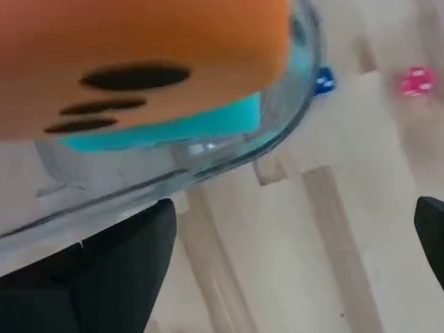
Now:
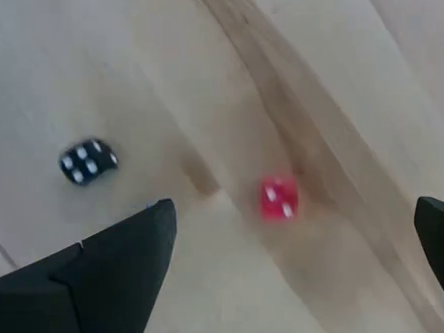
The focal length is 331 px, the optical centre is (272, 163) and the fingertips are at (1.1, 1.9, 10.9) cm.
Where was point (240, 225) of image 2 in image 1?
[382, 99]
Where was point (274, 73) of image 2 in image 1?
[432, 7]
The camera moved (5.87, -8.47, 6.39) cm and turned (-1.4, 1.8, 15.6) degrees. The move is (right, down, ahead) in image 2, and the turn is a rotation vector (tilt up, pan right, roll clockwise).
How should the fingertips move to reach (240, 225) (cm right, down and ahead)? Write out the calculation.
Match in image 1: (382, 99)
Lens distortion: small
Corrected for the turn = (382, 99) rotated by (1.4, -1.8, -15.6) degrees = (349, 65)
Disparity in y = 65 − 225 = -160 px
Pixels from centre = 65 − 163 = -98 px
Depth = (focal length × move down − pixels from centre × move ahead) / disparity = (331 × (-8.47) − (-98) × 6.39) / (-160) = (-2803.57 − (-626.22)) / (-160) = -2177.35 / (-160) = 13.6 cm
Right of the camera = (x − centre x) × depth / focal length = (240 − 272) × 13.6 / 331 = -1.3 cm
Down from the camera = (y − centre y) × depth / focal length = (225 − 163) × 13.6 / 331 = 2.5 cm
From the fingertips = (right, down, depth) − fingertips = (-1.3, 2.5, 13.6) − (1.1, 1.9, 10.9) = (-2.4, 0.6, 2.7) cm
Between the fingers? no
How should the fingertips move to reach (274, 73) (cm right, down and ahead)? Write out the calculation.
Match in image 1: (432, 7)
Lens distortion: small
Corrected for the turn = (432, 7) rotated by (1.4, -1.8, -15.6) degrees = (373, -37)
Disparity in y = -37 − 73 = -110 px
Pixels from centre = -37 − 163 = -200 px
Depth = (focal length × move down − pixels from centre × move ahead) / disparity = (331 × (-8.47) − (-200) × 6.39) / (-110) = (-2803.57 − (-1278)) / (-110) = -1525.57 / (-110) = 13.9 cm
Right of the camera = (x − centre x) × depth / focal length = (274 − 272) × 13.9 / 331 = 0.1 cm
Down from the camera = (y − centre y) × depth / focal length = (73 − 163) × 13.9 / 331 = -3.8 cm
From the fingertips = (right, down, depth) − fingertips = (0.1, -3.8, 13.9) − (1.1, 1.9, 10.9) = (-1.0, -5.7, 3.0) cm
Between the fingers? no
